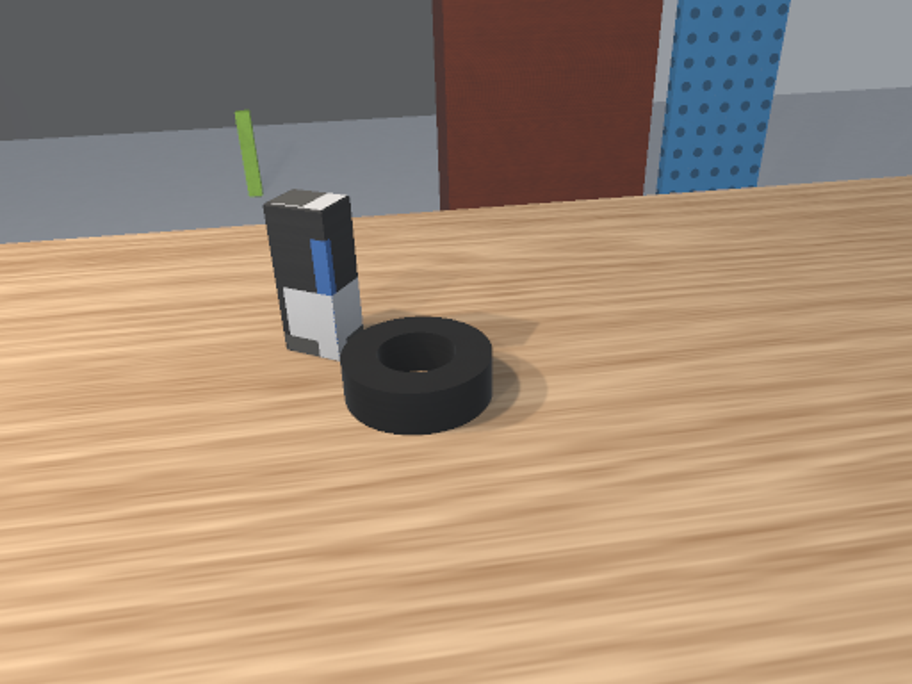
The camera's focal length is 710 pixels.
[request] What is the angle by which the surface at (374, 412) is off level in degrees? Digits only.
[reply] 90
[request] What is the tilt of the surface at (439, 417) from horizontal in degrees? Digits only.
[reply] 90
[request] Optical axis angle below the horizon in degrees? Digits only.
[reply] 29
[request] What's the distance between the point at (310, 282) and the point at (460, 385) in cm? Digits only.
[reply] 8
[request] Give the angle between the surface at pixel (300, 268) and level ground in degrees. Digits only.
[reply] 90
